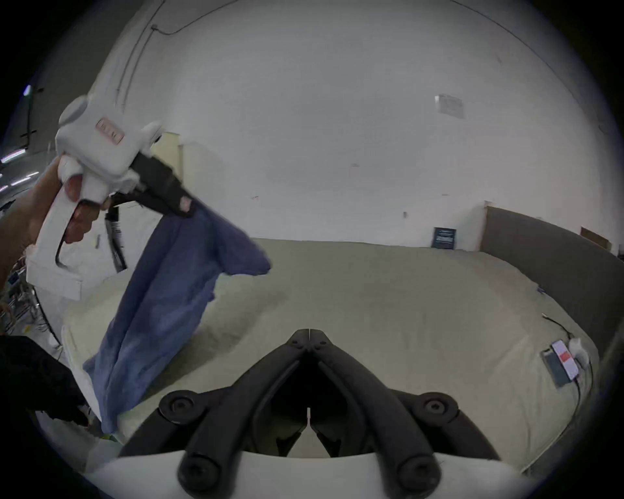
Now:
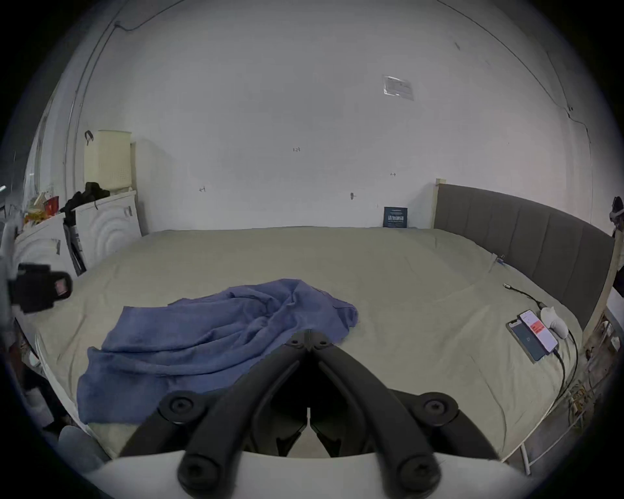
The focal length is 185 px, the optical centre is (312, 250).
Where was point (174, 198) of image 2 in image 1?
[223, 204]
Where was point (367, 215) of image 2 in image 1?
[417, 234]
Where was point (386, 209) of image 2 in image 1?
[436, 229]
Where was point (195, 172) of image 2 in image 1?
[247, 180]
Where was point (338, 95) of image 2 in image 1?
[391, 111]
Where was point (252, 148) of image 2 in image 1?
[307, 161]
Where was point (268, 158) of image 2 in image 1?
[323, 172]
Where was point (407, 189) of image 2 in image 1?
[456, 211]
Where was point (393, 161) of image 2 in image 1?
[444, 182]
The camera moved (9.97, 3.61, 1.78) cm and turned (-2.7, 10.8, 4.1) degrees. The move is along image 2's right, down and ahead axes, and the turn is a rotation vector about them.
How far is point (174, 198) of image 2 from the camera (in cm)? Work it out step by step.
Same point in image 1: (223, 204)
Lens distortion: too large to triangulate
Depth ≈ 106.3 cm
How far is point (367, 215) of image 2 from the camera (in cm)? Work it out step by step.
Same point in image 1: (417, 234)
Lens distortion: too large to triangulate
Depth ≈ 114.1 cm
